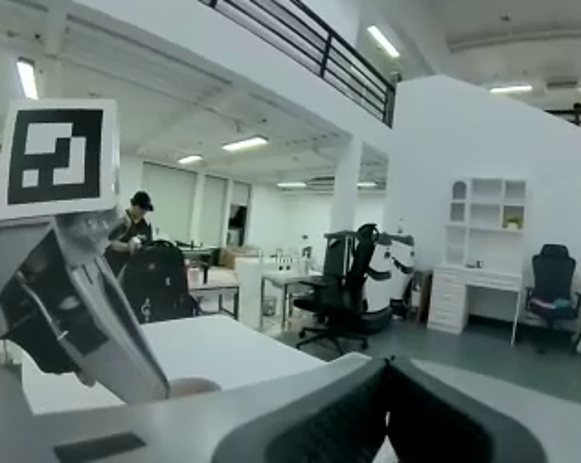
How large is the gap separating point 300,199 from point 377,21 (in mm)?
4530

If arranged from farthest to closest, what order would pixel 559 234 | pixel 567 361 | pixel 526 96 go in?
1. pixel 526 96
2. pixel 559 234
3. pixel 567 361

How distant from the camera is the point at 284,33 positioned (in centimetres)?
298.7

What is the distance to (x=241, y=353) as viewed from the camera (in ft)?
2.361

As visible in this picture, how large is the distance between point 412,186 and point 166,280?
3.176 m

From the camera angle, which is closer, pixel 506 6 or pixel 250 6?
pixel 250 6

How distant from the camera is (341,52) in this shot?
11.098 feet

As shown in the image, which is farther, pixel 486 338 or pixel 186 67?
pixel 186 67

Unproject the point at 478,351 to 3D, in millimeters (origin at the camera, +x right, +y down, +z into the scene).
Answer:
(1695, 1201, 2088)

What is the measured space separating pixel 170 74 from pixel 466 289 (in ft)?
13.675

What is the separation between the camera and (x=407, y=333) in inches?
105.16

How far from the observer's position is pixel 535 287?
7.170 ft

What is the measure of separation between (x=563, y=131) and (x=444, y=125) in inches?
62.78

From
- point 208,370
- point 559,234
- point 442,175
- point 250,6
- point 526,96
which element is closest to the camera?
point 208,370

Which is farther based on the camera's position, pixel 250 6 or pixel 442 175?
pixel 442 175

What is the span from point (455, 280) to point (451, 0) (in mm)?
5498

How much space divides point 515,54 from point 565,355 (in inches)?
256.70

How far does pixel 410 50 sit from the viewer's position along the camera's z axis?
4428 millimetres

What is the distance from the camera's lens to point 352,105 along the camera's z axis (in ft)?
11.137

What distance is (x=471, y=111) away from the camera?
9.600 ft

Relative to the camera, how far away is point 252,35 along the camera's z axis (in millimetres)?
2550

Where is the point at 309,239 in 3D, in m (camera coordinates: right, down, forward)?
(0.490, 0.217, 7.369)

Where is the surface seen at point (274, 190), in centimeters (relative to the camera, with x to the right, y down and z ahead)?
(-40.6, -102.7, 714.4)
